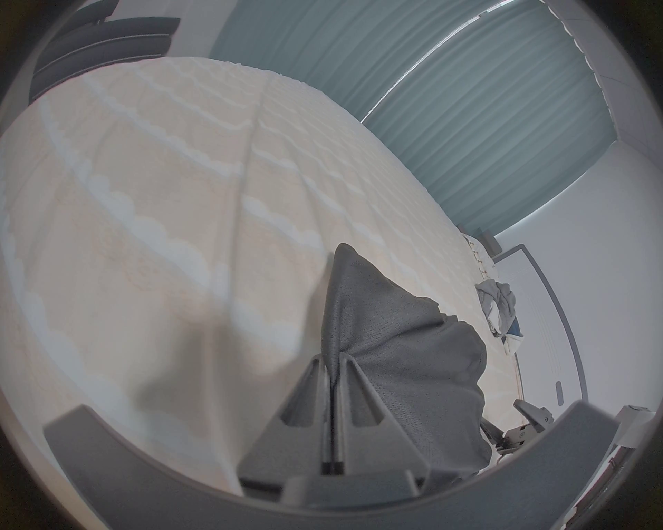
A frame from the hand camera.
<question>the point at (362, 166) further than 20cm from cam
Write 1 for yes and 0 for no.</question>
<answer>1</answer>
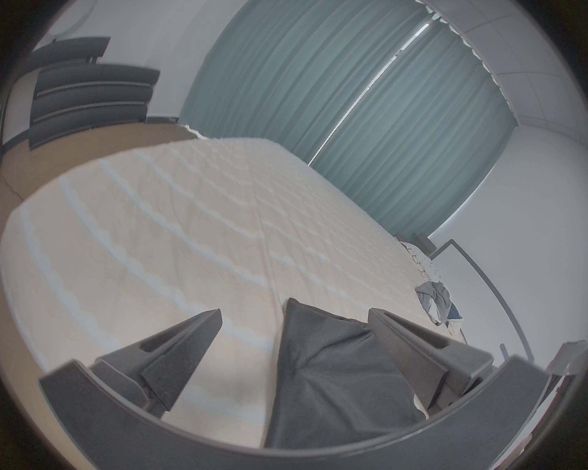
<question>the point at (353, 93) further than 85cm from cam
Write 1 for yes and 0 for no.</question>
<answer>1</answer>
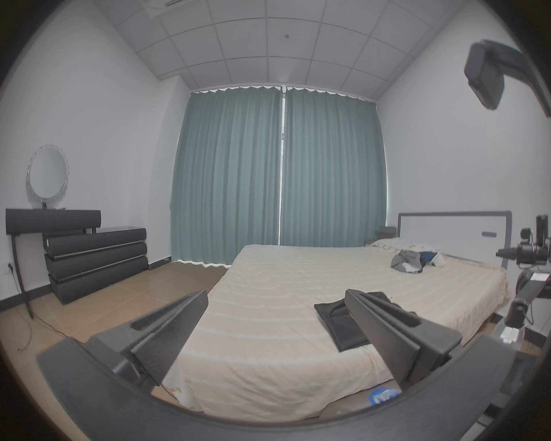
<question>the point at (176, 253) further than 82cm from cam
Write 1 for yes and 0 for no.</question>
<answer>1</answer>
